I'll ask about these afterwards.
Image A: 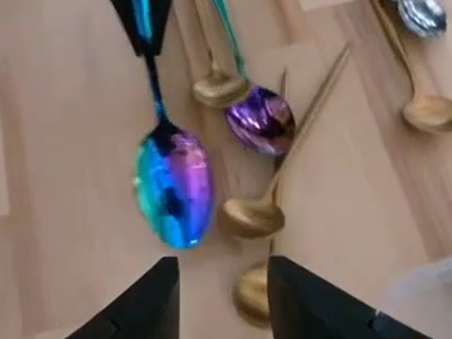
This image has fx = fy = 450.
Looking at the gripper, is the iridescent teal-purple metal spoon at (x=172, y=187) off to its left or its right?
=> left
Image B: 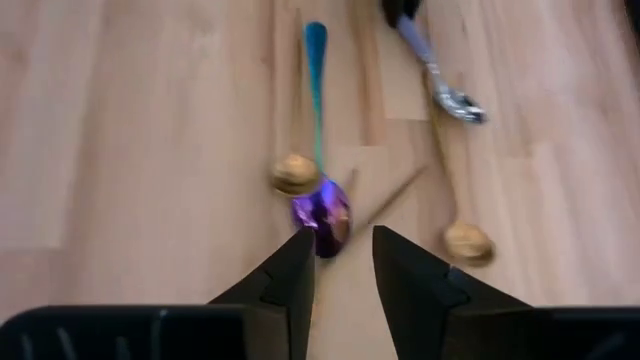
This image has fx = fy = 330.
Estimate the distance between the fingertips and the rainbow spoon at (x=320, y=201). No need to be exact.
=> 12 centimeters
